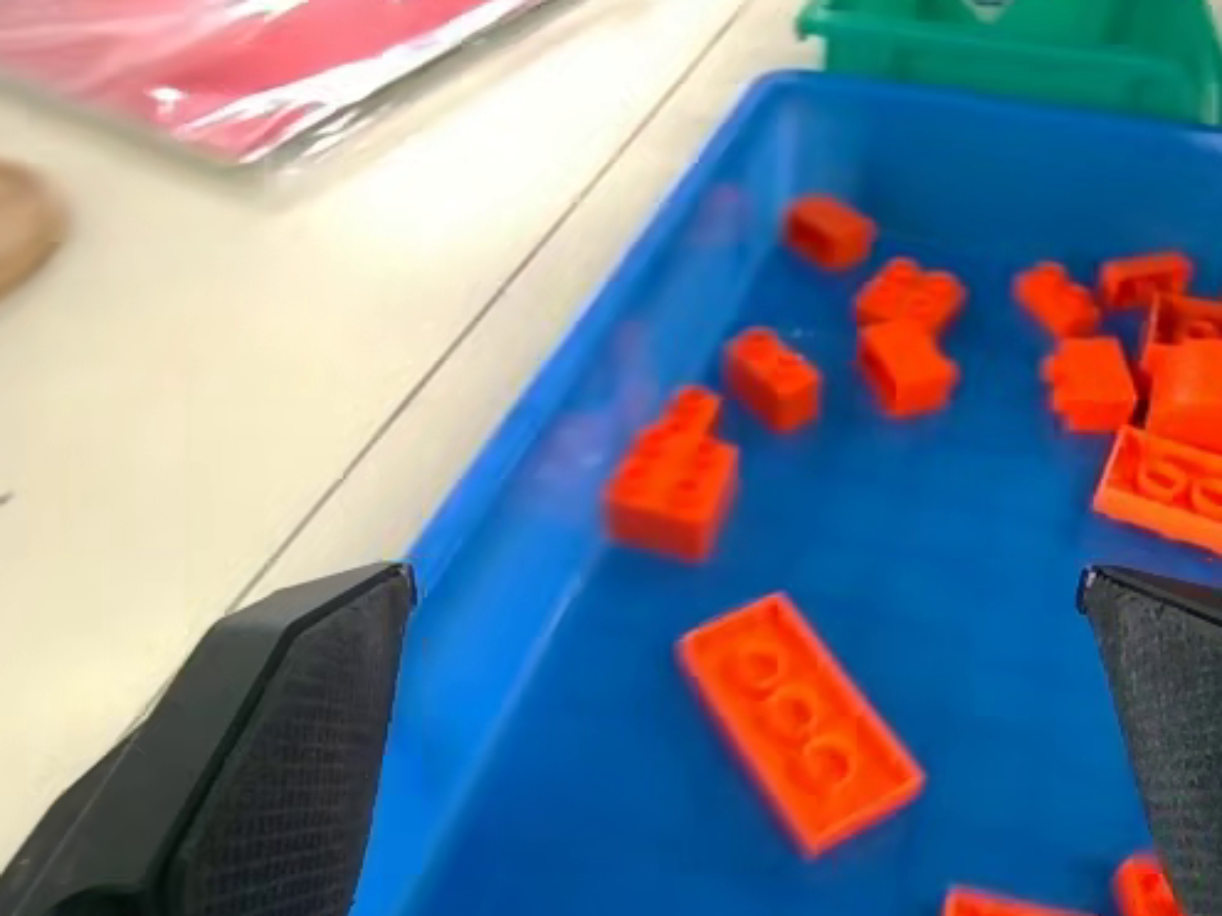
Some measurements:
**If this photo were flipped top-to-bottom, on which side would the green bin near [1117, 13] appear, left or right?
[1] left [2] right**
2

**A hand reaching in from which edge of the photo is more likely to knock the orange plate near [815, 746], left or right?
[1] right [2] left**
1

